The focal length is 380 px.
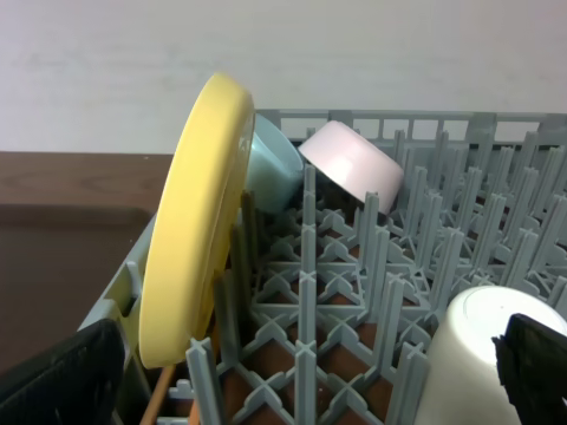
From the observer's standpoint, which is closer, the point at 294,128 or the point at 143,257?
the point at 143,257

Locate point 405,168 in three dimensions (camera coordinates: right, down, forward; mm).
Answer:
(159, -57, 487)

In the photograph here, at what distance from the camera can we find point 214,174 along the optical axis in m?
0.176

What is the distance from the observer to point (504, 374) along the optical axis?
0.090m

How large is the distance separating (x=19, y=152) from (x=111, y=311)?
1.867ft

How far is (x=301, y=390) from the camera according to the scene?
0.203 m

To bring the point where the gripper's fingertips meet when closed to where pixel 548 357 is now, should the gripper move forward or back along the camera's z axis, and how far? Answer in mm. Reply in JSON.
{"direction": "back", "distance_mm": 20}

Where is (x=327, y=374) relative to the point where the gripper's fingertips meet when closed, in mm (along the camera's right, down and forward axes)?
(27, 84, 183)

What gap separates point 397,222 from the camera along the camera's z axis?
0.436 metres

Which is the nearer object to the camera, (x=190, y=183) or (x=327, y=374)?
(x=190, y=183)

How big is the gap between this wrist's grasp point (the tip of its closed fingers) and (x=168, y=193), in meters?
0.104

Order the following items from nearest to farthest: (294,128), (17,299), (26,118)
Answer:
(17,299), (294,128), (26,118)

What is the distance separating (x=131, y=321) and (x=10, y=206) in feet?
1.183

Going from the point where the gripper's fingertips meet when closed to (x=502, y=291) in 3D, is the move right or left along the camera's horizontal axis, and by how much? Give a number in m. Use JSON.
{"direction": "right", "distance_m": 0.111}

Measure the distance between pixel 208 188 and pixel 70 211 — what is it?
1.239 feet

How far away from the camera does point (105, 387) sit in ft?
0.292

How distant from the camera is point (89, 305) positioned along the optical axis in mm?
342

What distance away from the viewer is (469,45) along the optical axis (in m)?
0.510

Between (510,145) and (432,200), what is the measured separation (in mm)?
255

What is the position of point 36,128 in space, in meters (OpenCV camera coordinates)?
(-0.388, -0.133, 0.621)

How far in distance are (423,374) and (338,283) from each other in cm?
15.1

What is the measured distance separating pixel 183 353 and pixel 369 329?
0.562 ft

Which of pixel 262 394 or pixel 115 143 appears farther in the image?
pixel 115 143

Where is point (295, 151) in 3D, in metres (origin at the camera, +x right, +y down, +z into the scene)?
(0.014, -0.068, 0.426)

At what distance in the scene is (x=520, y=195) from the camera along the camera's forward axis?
0.397 m

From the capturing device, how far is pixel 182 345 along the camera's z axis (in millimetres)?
190

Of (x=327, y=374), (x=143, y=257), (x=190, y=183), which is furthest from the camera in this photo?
(x=327, y=374)
